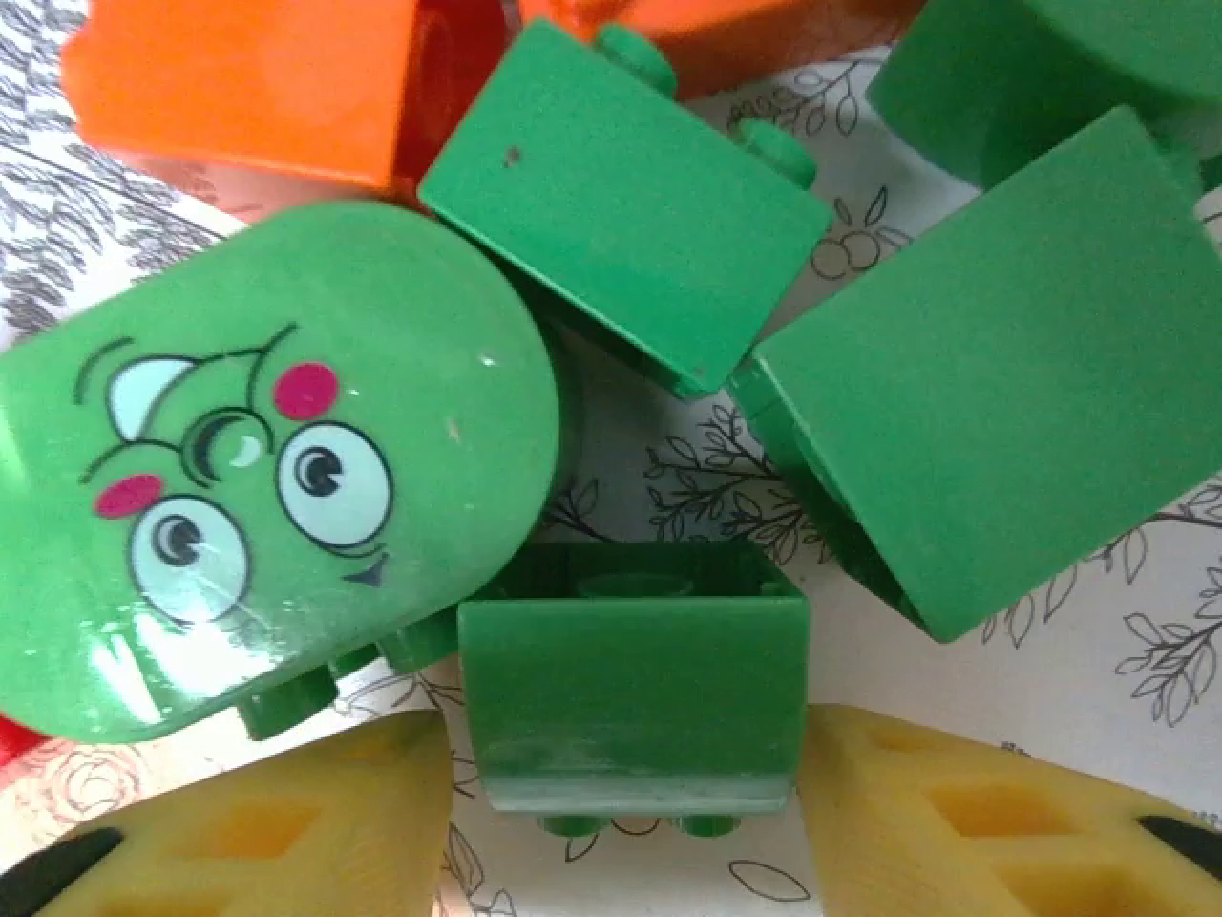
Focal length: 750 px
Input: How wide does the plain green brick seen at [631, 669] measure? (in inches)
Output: 1.2 inches
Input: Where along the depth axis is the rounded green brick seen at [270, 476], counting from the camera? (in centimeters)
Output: 6.5 centimeters
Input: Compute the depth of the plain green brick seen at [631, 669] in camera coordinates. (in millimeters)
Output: 68 millimeters
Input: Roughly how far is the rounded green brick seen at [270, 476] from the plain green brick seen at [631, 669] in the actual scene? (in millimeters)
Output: 37 millimeters
